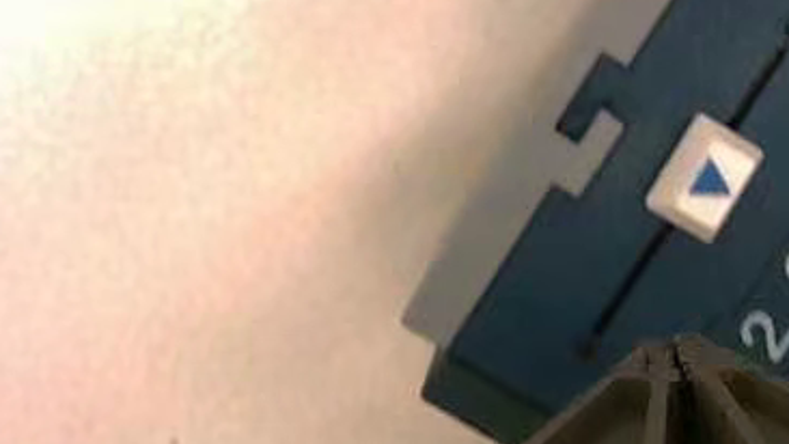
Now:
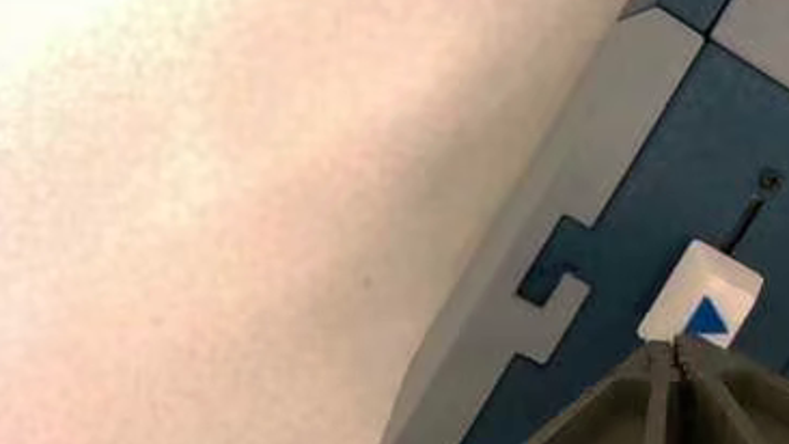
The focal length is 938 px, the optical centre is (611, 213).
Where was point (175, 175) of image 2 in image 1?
[218, 58]
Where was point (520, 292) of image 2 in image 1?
[559, 127]
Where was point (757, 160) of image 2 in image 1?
[784, 9]
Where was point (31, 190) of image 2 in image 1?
[80, 68]
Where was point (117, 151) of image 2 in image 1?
[164, 33]
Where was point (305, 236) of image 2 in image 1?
[340, 122]
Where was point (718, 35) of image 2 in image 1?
out of view
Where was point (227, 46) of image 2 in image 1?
out of view
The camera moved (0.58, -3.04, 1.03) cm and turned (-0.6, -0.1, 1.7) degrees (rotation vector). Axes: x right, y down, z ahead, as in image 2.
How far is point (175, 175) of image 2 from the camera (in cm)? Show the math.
Match in image 1: (218, 58)
Lens distortion: small
With the camera's turn undone = (218, 58) rotated by (0.6, 0.1, -1.7) degrees = (215, 60)
Parallax in y = 60 − 175 = -115 px
Pixels from centre = 60 − 213 = -153 px
Depth = (focal length × move down − pixels from centre × move ahead) ÷ parallax = (938 × (-3.04) − (-153) × 1.03) ÷ (-115) = (-2851.52 − (-157.59)) ÷ (-115) = -2693.93 ÷ (-115) = 23.4 cm
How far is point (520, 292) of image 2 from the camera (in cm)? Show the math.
Match in image 1: (559, 127)
Lens distortion: small
With the camera's turn undone = (559, 127) rotated by (0.6, 0.1, -1.7) degrees = (558, 119)
Parallax in y = 119 − 292 = -173 px
Pixels from centre = 119 − 213 = -94 px
Depth = (focal length × move down − pixels from centre × move ahead) ÷ parallax = (938 × (-3.04) − (-94) × 1.03) ÷ (-173) = (-2851.52 − (-96.82)) ÷ (-173) = -2754.7 ÷ (-173) = 15.9 cm
